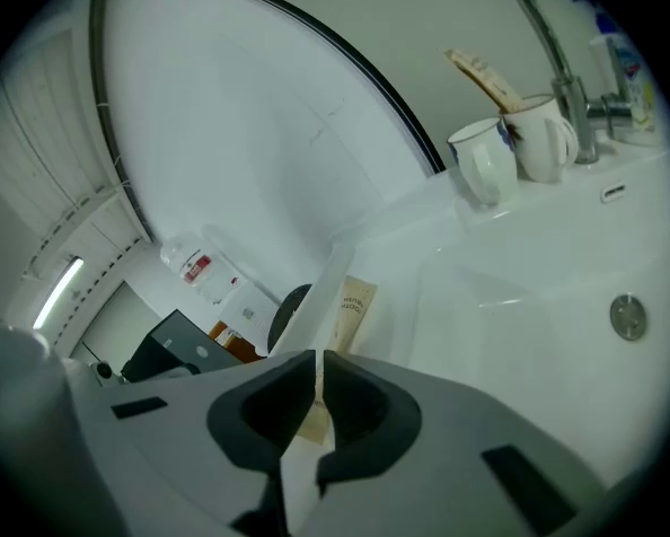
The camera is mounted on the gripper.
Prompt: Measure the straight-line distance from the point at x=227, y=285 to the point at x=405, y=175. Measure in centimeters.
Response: 103.5 centimeters

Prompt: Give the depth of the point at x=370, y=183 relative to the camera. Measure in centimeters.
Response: 30.8 centimeters

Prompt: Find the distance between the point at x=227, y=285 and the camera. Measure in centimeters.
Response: 90.7 centimeters

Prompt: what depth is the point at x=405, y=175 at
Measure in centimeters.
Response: 27.0 centimeters

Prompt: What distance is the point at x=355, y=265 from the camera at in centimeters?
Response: 32.6 centimeters

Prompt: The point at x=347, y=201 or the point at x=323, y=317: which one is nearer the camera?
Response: the point at x=323, y=317

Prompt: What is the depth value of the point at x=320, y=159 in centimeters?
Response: 30.9 centimeters

